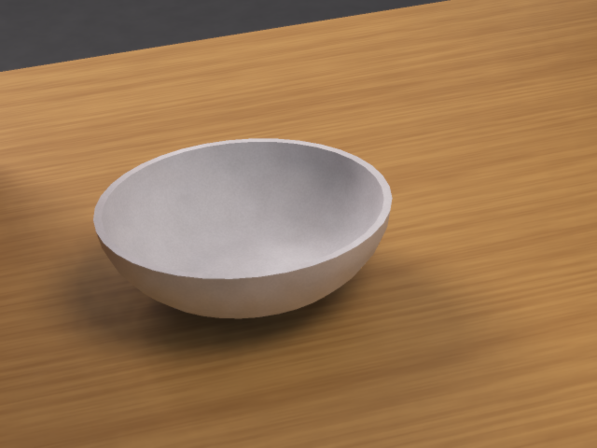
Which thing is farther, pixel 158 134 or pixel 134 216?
pixel 158 134

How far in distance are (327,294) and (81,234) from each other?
0.12 m

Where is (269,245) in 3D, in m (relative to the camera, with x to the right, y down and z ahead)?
(-0.012, 0.008, 0.614)

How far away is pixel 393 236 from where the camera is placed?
2.044 ft

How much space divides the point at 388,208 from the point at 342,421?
3.63 inches

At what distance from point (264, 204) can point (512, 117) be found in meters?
0.15

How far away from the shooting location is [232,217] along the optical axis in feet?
2.06

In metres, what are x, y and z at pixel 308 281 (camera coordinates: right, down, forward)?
(0.003, 0.020, 0.542)

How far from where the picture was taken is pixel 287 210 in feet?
2.05

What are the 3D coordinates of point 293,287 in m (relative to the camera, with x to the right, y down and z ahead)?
(-0.002, 0.022, 0.542)

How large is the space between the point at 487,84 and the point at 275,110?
103 millimetres

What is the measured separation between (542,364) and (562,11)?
334 mm

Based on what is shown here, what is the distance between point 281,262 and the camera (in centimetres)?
60.1

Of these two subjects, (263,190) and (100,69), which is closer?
(263,190)

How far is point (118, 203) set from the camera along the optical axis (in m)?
0.60

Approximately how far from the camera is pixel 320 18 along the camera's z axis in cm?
334.9

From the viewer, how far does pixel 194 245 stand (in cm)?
61.6

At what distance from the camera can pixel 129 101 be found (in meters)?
0.76

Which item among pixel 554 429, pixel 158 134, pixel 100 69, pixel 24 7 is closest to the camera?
pixel 554 429

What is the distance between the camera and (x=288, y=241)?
0.62 metres

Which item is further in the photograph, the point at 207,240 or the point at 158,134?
the point at 158,134

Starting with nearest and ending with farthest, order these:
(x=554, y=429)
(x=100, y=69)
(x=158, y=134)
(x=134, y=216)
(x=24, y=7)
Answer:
1. (x=554, y=429)
2. (x=134, y=216)
3. (x=158, y=134)
4. (x=100, y=69)
5. (x=24, y=7)

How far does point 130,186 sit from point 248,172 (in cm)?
5.1
